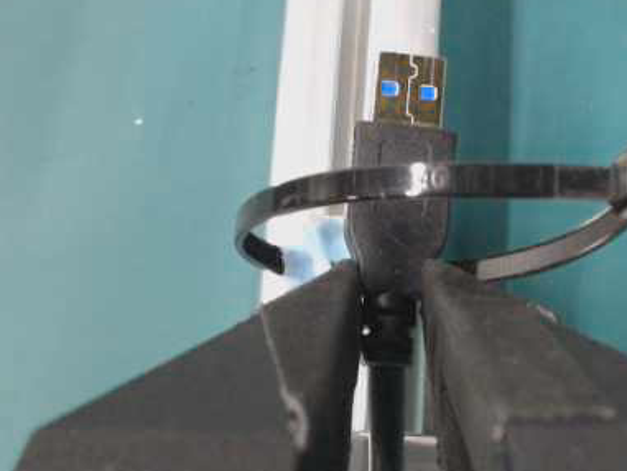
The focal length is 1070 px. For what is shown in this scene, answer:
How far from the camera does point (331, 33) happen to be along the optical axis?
0.204 meters

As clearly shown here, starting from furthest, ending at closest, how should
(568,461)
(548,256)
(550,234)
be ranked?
(550,234), (548,256), (568,461)

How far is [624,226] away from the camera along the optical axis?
14.0 centimetres

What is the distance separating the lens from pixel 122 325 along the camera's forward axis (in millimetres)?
211

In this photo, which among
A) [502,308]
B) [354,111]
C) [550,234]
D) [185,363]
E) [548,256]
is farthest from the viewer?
[550,234]

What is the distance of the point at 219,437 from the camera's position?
79 millimetres

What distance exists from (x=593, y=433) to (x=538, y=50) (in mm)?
170

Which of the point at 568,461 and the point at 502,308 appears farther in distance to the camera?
the point at 502,308

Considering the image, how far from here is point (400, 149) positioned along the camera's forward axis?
16.4 centimetres

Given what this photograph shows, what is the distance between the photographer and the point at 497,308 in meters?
0.120

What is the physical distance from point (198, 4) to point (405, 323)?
106mm

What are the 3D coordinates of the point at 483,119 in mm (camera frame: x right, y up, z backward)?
(37, 25, -230)

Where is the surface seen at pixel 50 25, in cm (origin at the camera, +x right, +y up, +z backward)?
(-5.6, 4.5, -23.2)

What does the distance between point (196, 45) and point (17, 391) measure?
3.19 inches

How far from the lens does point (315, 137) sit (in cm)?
19.5

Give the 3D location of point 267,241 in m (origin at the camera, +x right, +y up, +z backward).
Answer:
(-0.008, -0.001, -0.177)

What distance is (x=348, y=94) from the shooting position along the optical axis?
20.1cm

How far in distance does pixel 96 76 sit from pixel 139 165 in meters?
0.022

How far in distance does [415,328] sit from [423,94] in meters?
0.036

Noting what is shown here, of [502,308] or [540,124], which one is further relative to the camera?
[540,124]

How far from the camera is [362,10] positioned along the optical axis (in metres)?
0.209

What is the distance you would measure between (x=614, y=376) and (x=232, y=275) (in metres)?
0.129
